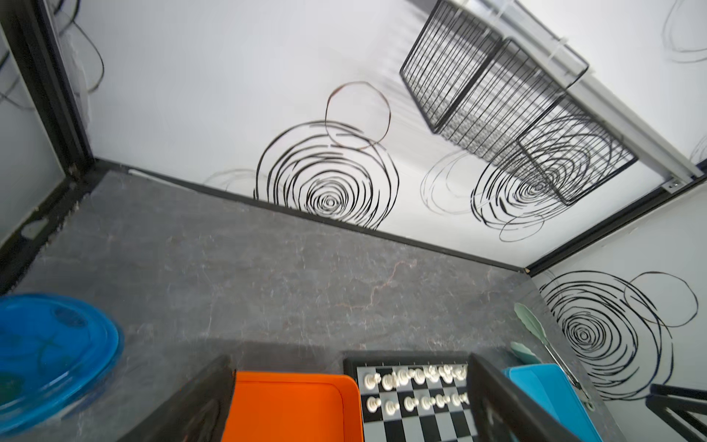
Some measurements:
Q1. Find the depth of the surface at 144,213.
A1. Approximately 382 millimeters.

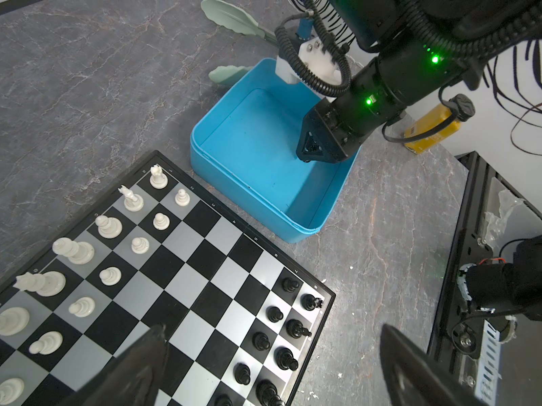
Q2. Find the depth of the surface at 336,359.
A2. Approximately 280 millimeters.

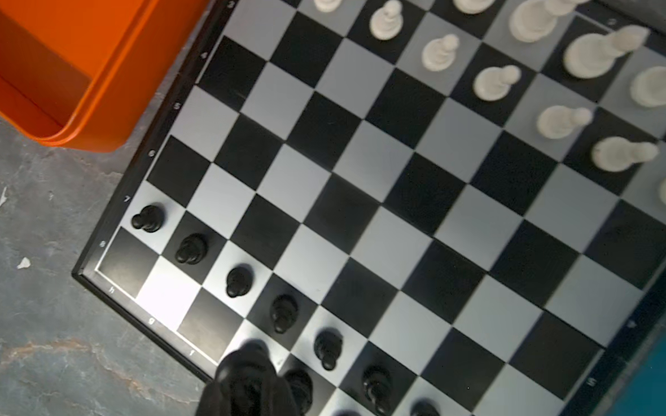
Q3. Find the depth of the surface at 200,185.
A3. Approximately 217 millimeters.

